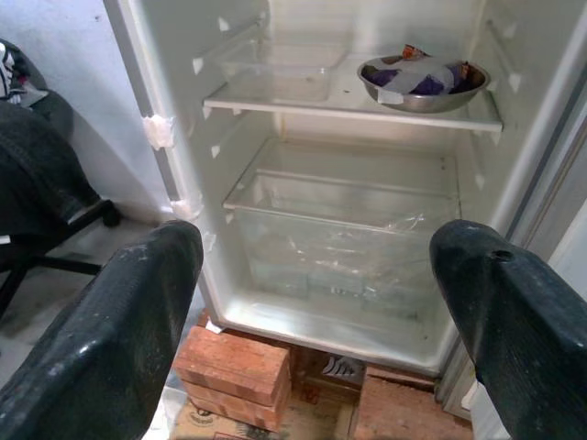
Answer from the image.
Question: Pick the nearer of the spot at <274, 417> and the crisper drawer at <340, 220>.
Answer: crisper drawer at <340, 220>

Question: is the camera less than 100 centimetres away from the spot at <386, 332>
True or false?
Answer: True.

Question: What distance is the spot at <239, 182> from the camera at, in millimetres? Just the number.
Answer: 663

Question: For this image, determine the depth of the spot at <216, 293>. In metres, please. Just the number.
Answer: 0.664

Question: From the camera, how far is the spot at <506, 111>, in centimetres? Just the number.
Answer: 40.8

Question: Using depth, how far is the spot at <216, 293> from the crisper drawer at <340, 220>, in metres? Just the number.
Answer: 0.261

